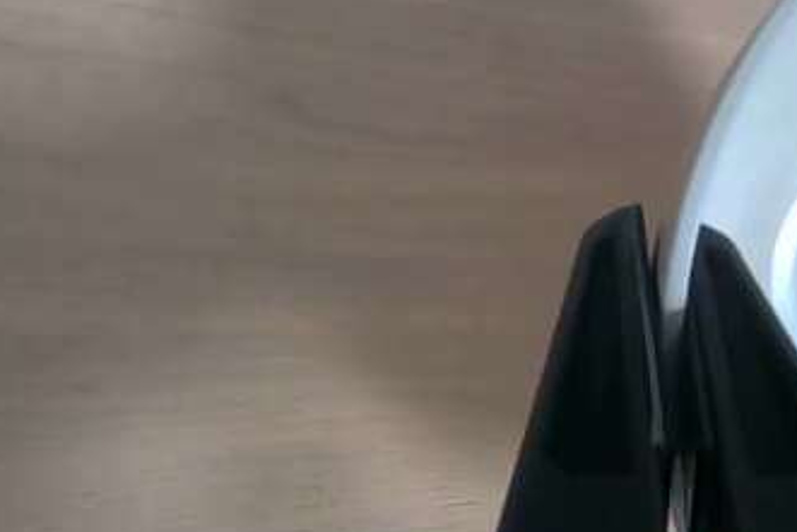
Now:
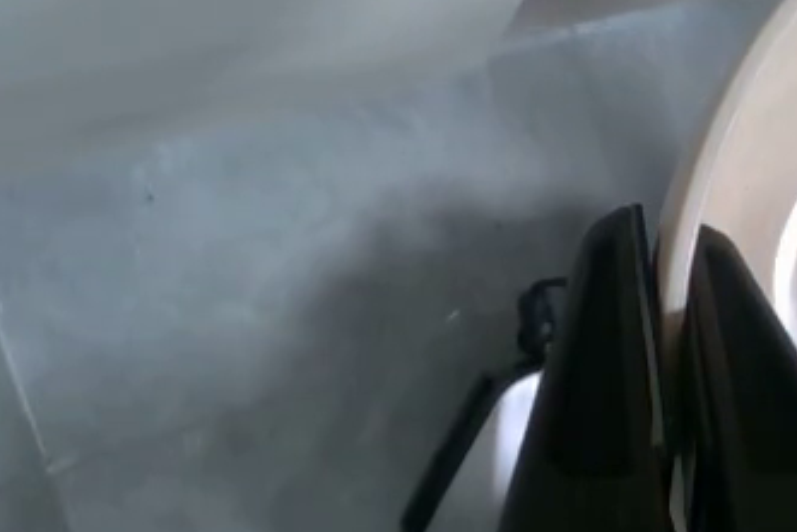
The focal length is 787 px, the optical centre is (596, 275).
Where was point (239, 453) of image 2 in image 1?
out of view
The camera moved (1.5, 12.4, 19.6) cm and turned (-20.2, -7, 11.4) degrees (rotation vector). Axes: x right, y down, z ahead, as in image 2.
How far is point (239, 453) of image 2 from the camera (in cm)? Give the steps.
In image 1: out of view, so can't triangulate
Depth by eye ≈ 69.7 cm
